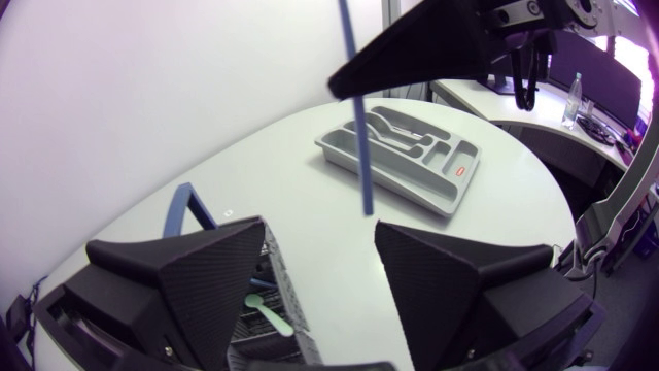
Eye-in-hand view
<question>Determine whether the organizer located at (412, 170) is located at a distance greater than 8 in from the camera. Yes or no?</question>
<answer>yes</answer>
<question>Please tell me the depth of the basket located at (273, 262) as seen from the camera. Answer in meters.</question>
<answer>about 0.244 m</answer>
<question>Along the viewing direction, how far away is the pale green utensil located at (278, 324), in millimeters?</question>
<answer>about 191 mm</answer>
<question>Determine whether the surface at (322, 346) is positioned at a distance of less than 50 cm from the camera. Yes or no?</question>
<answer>yes</answer>
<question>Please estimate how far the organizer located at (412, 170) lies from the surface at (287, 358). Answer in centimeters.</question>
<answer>about 43.4 cm</answer>
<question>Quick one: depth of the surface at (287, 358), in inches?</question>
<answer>about 8.7 in</answer>
